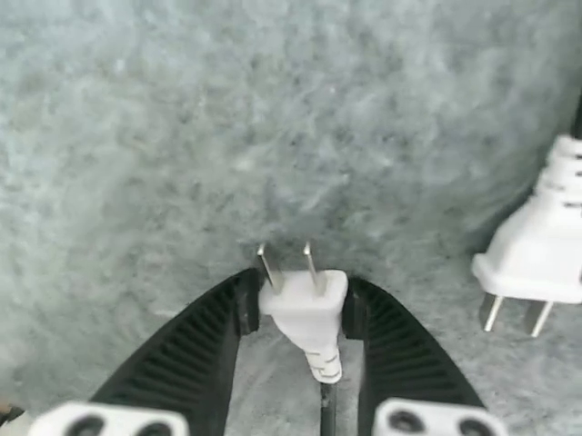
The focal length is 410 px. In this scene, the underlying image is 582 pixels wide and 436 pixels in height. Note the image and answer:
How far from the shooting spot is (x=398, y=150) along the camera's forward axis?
0.107 meters

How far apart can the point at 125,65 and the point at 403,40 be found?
6.7 centimetres

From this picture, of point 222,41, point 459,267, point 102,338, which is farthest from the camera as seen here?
point 102,338

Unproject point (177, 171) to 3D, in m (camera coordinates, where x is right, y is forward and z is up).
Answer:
(-0.034, 0.115, 0.013)

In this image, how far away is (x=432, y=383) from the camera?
86mm

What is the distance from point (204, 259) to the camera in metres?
0.129

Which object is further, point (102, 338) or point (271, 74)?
point (102, 338)

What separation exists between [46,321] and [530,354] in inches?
6.48

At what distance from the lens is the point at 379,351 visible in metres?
0.095

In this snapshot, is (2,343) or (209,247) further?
(2,343)

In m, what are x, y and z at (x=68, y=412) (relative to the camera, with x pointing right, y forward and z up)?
(-0.041, 0.073, -0.035)

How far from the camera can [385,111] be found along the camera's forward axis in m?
0.102

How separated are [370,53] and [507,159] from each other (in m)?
0.045

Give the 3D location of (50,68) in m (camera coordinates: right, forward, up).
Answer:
(-0.063, 0.104, 0.038)

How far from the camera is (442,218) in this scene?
0.116m

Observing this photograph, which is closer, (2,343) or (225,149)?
(225,149)

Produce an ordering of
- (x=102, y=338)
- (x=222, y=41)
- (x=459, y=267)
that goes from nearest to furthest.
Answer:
(x=222, y=41), (x=459, y=267), (x=102, y=338)

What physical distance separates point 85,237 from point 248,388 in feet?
0.272

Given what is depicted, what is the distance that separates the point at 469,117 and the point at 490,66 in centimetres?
1.2

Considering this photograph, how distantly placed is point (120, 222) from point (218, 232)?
0.098ft

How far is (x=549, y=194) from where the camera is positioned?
0.336 ft

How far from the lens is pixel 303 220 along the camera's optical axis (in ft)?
0.393

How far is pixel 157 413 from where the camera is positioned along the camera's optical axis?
7.6cm
